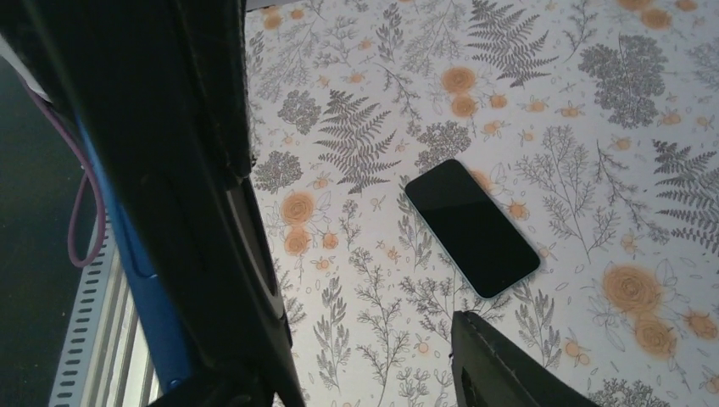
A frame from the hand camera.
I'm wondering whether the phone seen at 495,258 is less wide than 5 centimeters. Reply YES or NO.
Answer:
NO.
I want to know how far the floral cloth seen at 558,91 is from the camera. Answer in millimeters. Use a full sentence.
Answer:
The camera is separated from the floral cloth seen at 558,91 by 415 millimeters.
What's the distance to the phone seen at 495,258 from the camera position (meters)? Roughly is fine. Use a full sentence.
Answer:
From the lens, the phone seen at 495,258 is about 0.35 meters away.
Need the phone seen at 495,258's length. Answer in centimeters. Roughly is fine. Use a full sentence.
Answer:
The longest visible dimension of the phone seen at 495,258 is 14 centimeters.
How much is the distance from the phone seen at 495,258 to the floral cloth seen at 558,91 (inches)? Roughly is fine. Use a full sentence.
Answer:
In the real scene, the phone seen at 495,258 and the floral cloth seen at 558,91 are separated by 9 inches, point to point.
